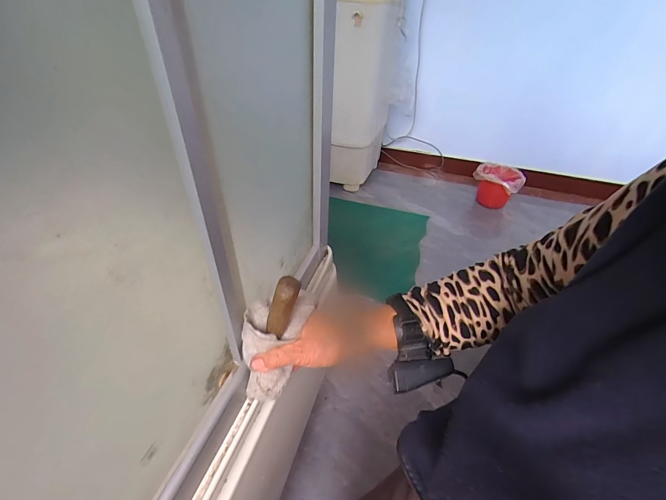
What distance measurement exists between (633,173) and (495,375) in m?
1.904

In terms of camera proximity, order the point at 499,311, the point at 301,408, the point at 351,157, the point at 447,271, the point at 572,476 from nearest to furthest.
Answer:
the point at 572,476 → the point at 499,311 → the point at 301,408 → the point at 447,271 → the point at 351,157

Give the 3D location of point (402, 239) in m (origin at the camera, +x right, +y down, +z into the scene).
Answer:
(0.300, -0.047, 1.432)

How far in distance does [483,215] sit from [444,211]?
187mm

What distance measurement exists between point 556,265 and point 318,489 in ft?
2.329

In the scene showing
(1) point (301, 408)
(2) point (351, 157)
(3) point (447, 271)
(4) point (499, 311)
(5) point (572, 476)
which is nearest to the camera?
(5) point (572, 476)

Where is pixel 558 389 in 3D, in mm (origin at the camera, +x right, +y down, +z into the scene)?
(145, 90, 213)

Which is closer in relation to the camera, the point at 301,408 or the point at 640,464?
the point at 640,464

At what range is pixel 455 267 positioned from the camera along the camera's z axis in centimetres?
136.4

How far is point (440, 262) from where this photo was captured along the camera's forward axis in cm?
135.7

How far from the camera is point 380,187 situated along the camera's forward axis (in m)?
1.756

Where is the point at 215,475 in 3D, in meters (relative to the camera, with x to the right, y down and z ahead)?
(-0.124, 0.238, 0.349)

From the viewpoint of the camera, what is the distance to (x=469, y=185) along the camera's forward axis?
179.2 centimetres

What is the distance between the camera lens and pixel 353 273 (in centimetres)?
131.7

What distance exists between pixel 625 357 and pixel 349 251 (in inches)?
47.43

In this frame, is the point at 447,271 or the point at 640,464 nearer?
the point at 640,464

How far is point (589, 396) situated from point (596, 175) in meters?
1.896

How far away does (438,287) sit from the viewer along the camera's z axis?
384mm

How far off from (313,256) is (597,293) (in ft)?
1.386

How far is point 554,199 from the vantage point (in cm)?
169.1

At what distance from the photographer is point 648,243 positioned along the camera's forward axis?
171 mm

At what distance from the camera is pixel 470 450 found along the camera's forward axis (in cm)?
23.5

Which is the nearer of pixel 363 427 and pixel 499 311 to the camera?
pixel 499 311
